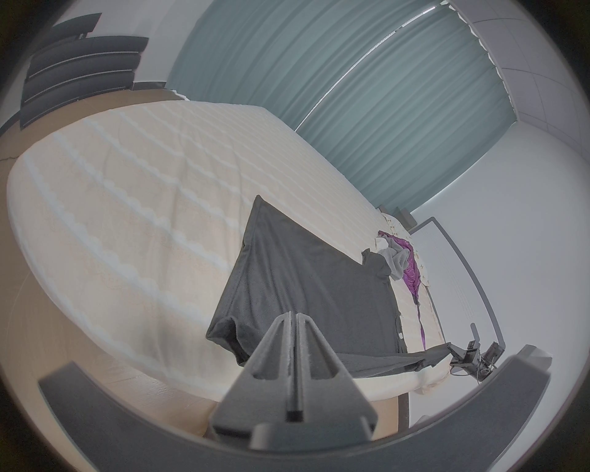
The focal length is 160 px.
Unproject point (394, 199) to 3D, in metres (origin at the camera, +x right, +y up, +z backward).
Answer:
(1.248, 0.460, -1.775)

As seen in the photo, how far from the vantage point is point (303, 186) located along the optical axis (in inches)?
22.13

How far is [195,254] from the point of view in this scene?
0.192 m

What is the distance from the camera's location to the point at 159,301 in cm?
13.3

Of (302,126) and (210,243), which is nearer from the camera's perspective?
(210,243)

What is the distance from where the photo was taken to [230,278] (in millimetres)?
207

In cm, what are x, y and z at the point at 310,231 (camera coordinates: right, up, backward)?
(4.3, 1.2, -41.9)

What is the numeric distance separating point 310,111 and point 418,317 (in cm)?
181.6

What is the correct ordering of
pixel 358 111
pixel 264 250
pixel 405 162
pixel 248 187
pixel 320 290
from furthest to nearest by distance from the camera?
1. pixel 405 162
2. pixel 358 111
3. pixel 248 187
4. pixel 320 290
5. pixel 264 250

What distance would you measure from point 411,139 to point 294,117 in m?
1.226

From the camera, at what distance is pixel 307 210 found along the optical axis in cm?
47.8

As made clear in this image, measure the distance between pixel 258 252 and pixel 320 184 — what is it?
1.816 feet

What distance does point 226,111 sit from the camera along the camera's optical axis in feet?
1.859

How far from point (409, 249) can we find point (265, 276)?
32.78 inches

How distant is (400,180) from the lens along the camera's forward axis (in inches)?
62.71

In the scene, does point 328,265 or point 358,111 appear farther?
point 358,111

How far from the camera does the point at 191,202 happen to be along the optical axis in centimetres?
22.7

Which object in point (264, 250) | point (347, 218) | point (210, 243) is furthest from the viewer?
point (347, 218)

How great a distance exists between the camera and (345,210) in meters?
0.727

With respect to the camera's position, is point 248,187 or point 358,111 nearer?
point 248,187

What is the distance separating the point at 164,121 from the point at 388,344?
2.735 ft

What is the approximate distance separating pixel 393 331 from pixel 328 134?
5.421 feet

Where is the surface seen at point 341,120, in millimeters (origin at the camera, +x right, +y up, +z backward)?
(456, 1118, -1309)
